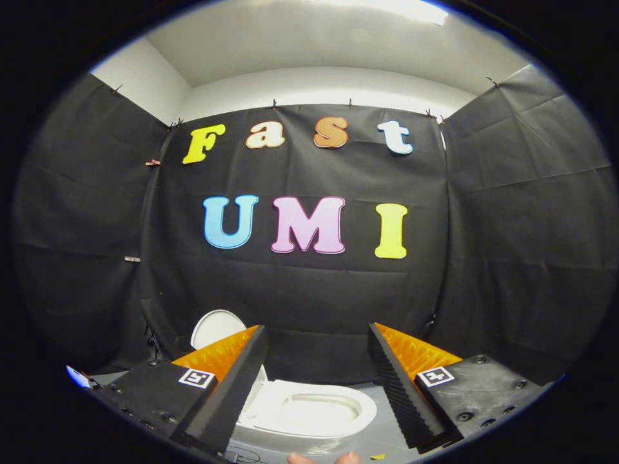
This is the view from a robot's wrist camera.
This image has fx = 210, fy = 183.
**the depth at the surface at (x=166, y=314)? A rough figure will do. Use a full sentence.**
In camera coordinates, the surface at (x=166, y=314) has a depth of 1.08 m.

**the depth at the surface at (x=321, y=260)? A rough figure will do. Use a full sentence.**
In camera coordinates, the surface at (x=321, y=260) has a depth of 1.02 m.

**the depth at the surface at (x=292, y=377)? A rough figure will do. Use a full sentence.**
In camera coordinates, the surface at (x=292, y=377) has a depth of 0.99 m.

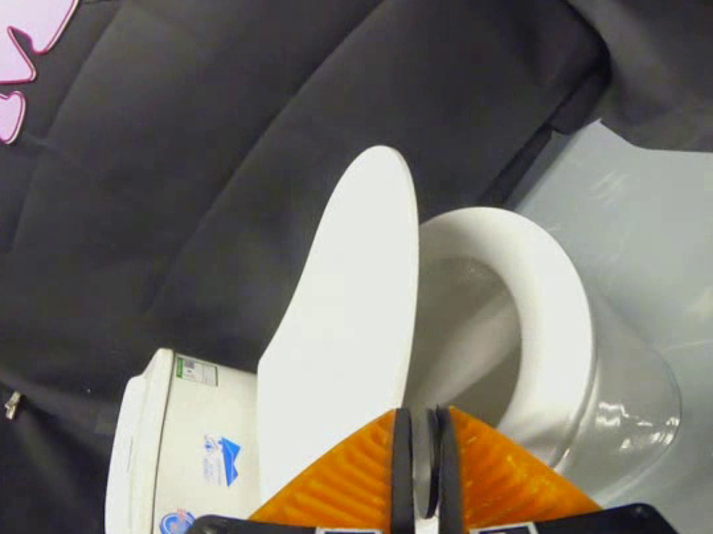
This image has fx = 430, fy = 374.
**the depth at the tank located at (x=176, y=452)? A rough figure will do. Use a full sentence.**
In camera coordinates, the tank located at (x=176, y=452) has a depth of 0.48 m.

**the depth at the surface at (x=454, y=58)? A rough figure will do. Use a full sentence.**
In camera coordinates, the surface at (x=454, y=58) has a depth of 0.77 m.

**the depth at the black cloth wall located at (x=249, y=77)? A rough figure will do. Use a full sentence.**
In camera coordinates, the black cloth wall located at (x=249, y=77) has a depth of 0.71 m.

